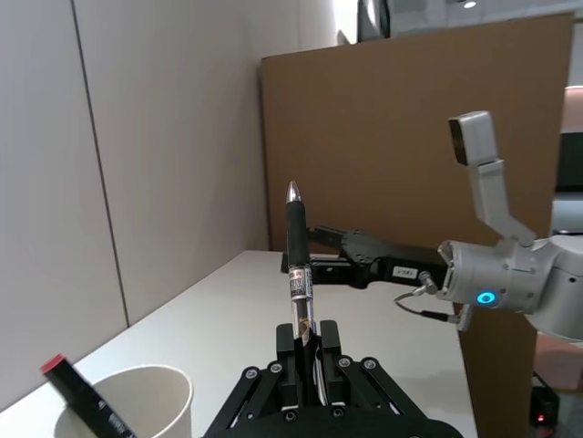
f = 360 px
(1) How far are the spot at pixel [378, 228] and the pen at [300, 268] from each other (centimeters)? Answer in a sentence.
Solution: The pen at [300, 268] lies at a distance from the spot at pixel [378, 228] of about 77.8 centimeters.
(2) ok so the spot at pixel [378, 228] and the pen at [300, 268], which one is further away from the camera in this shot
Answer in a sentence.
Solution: Of the spot at pixel [378, 228] and the pen at [300, 268], the more remote from the camera is the spot at pixel [378, 228].
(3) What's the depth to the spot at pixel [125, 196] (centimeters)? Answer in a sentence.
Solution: From the lens, the spot at pixel [125, 196] is about 57.9 centimeters away.
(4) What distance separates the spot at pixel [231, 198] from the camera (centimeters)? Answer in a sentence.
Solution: Seen from the camera, the spot at pixel [231, 198] lies at a depth of 91.8 centimeters.
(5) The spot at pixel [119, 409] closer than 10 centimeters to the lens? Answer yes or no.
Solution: No
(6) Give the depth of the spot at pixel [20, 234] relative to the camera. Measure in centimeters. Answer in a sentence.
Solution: From the lens, the spot at pixel [20, 234] is about 42.2 centimeters away.
